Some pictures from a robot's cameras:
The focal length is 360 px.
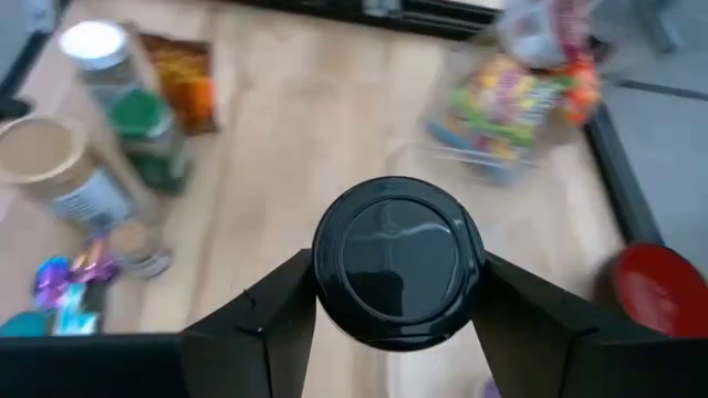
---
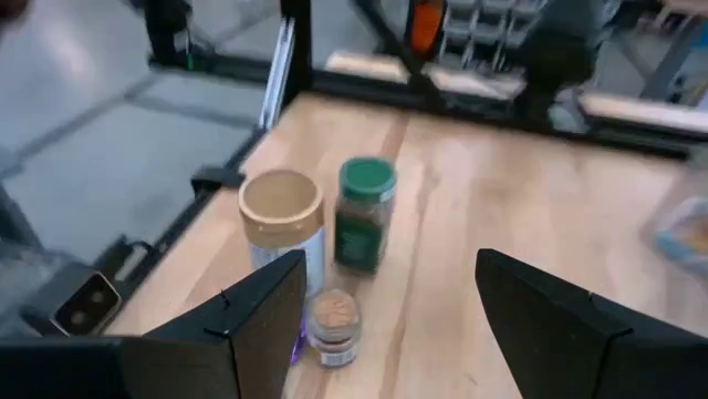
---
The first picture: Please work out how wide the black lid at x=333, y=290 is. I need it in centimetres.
4.3 centimetres
